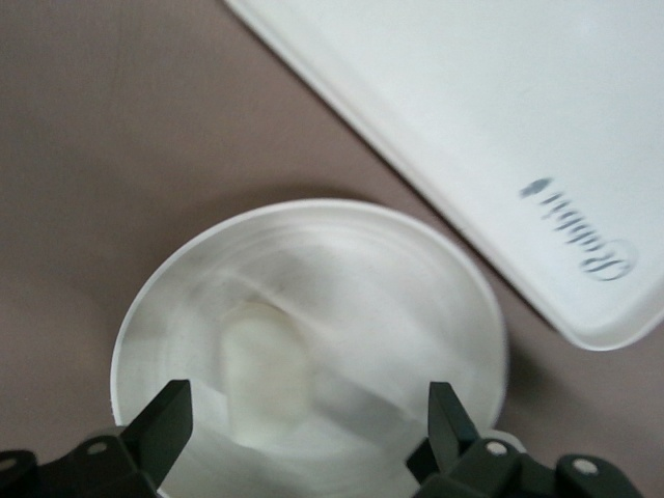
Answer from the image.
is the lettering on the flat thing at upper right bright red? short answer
no, it's dark bluish grey
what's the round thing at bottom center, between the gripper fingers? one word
bowl
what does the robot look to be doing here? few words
picking up the pale item
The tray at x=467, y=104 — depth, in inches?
7.3
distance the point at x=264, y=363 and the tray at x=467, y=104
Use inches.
6.2
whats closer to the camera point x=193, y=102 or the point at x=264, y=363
point x=193, y=102
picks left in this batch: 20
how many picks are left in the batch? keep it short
20 picks
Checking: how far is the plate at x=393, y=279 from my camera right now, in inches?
8.0
